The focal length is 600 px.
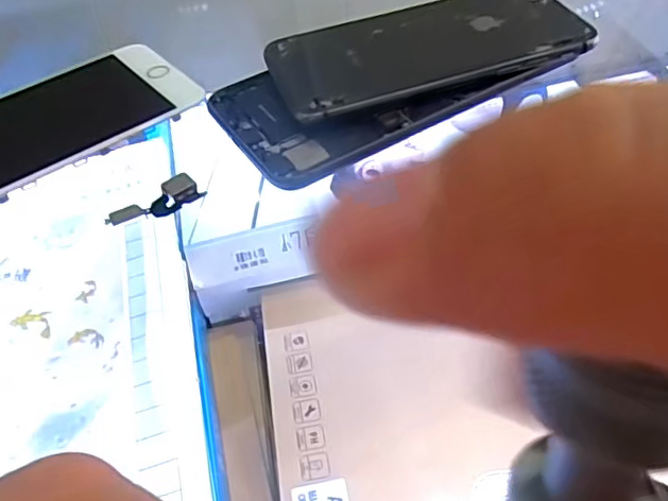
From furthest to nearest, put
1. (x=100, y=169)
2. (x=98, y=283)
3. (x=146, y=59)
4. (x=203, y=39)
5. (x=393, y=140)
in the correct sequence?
(x=203, y=39) → (x=100, y=169) → (x=98, y=283) → (x=146, y=59) → (x=393, y=140)

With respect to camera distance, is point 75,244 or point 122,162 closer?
point 75,244

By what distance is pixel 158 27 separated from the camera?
674 millimetres

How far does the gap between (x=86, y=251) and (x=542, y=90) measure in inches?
19.11

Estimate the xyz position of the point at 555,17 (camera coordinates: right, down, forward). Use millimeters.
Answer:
(100, -105, 271)

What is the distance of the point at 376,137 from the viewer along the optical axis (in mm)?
239

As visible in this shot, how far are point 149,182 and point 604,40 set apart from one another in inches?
24.21

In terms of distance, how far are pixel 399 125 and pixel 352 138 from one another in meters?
0.020

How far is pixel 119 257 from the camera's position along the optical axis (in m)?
0.355

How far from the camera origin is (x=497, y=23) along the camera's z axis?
0.883 feet

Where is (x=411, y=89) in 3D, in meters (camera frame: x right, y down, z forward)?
(0.032, -0.066, 0.246)

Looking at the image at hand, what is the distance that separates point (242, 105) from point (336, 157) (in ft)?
0.188

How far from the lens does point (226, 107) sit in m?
0.261

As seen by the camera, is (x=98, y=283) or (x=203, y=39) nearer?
(x=98, y=283)

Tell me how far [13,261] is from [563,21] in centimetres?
32.4

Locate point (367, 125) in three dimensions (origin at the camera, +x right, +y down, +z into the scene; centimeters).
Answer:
(1.4, -5.1, 24.4)

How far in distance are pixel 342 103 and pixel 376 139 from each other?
2.0 cm

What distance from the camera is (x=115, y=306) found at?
331 millimetres

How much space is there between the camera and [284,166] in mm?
231

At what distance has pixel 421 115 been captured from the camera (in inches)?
9.63

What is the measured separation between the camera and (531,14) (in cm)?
27.0

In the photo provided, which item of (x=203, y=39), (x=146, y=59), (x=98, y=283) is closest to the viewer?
(x=146, y=59)

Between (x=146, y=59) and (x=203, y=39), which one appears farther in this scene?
(x=203, y=39)
